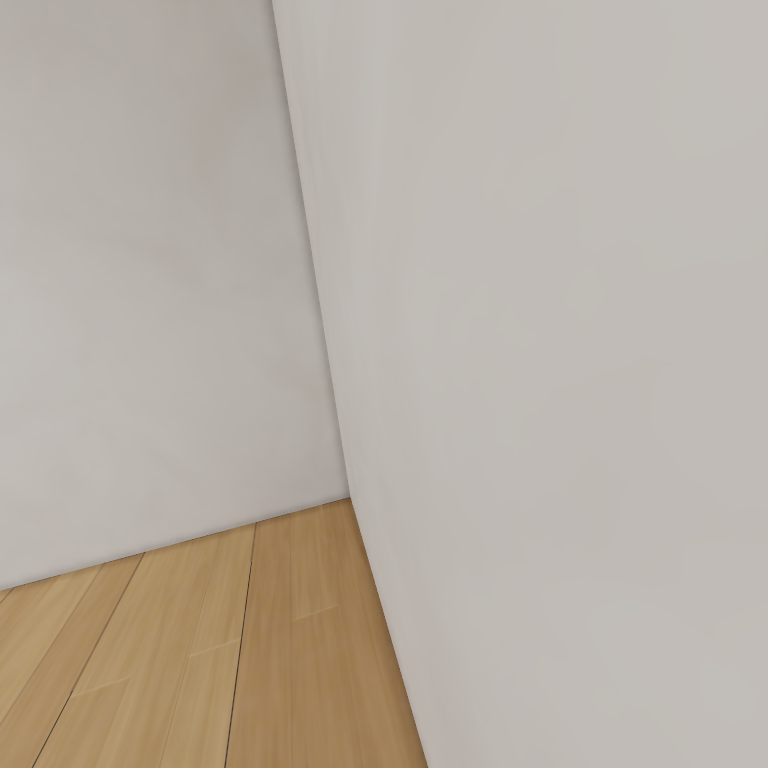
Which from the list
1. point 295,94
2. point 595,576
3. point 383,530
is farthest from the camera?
point 295,94

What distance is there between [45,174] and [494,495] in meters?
1.24

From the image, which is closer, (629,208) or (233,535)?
(629,208)

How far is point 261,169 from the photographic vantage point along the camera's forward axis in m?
0.91

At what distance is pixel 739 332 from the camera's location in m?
0.07

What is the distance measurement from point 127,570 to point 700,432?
1531 millimetres

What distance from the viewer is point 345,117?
33.1 centimetres

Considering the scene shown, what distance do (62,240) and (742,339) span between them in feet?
4.13

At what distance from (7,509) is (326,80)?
4.861 feet

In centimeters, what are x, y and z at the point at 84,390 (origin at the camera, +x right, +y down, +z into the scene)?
(-90.5, 2.0, 94.9)

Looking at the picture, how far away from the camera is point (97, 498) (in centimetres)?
105.3

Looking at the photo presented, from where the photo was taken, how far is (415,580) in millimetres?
409

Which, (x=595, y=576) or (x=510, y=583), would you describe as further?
(x=510, y=583)

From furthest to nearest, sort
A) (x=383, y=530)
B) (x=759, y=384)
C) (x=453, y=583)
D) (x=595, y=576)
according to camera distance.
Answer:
1. (x=383, y=530)
2. (x=453, y=583)
3. (x=595, y=576)
4. (x=759, y=384)

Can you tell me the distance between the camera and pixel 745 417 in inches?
2.65

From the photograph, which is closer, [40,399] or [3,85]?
[3,85]

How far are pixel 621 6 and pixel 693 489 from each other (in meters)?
0.12

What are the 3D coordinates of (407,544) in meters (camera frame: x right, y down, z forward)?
(0.031, 0.213, 0.416)

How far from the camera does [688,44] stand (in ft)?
0.21

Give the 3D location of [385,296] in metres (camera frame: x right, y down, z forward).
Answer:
(0.001, -0.086, 0.308)

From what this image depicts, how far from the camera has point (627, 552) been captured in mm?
101

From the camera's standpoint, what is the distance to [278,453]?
1184 millimetres

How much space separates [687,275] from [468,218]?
100mm
